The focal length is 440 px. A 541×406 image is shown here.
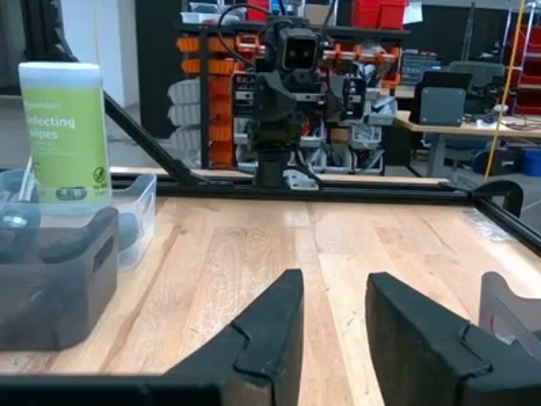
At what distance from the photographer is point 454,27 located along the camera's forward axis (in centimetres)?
371.5

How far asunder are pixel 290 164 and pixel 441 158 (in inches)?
80.26

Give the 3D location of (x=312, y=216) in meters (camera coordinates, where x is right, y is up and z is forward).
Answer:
(0.065, -0.021, 0.675)

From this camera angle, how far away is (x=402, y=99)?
255.4cm

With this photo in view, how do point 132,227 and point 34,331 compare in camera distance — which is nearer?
point 34,331

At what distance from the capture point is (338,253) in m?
0.554

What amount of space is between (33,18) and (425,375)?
73.8 centimetres

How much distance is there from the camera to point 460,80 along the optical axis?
6.911 ft

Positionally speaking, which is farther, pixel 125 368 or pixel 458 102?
pixel 458 102

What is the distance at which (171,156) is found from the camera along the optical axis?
29.50 inches

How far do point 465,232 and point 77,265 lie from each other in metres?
0.522

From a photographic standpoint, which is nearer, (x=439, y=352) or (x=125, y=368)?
(x=439, y=352)

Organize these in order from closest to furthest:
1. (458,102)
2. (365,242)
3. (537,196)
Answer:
(365,242), (458,102), (537,196)

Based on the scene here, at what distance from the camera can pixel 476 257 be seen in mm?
553

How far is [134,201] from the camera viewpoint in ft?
1.597

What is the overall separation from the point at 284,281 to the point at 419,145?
3558mm

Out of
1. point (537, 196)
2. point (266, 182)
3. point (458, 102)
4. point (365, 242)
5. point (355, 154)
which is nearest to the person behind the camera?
point (365, 242)

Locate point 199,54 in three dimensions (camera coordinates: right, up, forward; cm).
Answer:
(-38.8, 82.1, 247.8)

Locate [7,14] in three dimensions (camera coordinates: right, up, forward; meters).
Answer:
(-2.703, 1.941, 4.655)

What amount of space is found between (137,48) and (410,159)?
2421 millimetres

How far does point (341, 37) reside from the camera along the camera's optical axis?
216.2 centimetres

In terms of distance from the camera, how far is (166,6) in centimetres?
366.1

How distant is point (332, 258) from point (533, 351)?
0.295 meters
